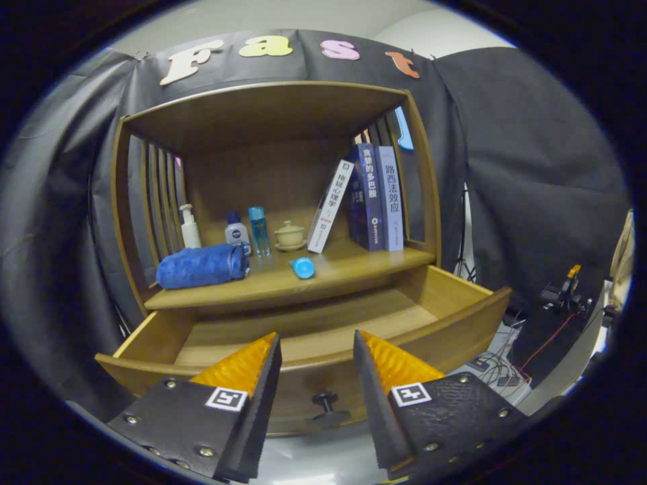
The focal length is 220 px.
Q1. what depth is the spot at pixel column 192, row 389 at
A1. 57 millimeters.

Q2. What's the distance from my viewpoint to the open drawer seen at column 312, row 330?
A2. 377 millimeters.

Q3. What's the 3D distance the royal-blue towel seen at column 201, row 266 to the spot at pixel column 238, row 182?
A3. 366 millimeters.

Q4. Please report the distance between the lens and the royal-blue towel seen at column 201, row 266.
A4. 337 millimeters.

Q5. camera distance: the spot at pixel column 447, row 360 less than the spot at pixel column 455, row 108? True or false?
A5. True.

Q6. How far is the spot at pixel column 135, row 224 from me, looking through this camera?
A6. 566 millimeters.

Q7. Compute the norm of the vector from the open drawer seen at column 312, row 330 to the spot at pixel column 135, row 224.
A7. 721 millimeters.

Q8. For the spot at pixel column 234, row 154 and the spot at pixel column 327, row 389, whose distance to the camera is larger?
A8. The spot at pixel column 234, row 154.

